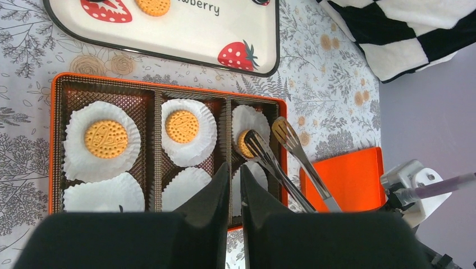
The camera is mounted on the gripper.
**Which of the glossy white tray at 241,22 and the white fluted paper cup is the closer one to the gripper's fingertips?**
white fluted paper cup

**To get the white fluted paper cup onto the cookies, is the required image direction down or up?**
up

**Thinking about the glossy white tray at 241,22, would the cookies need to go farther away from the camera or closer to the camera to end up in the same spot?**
farther

